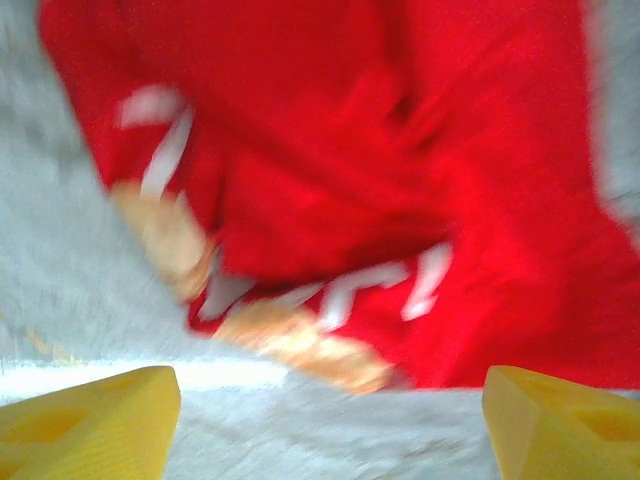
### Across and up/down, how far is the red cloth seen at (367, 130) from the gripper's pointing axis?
Move 21 mm right and 32 mm up.

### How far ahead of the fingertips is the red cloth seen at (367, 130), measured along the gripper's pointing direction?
Roughly 158 mm.

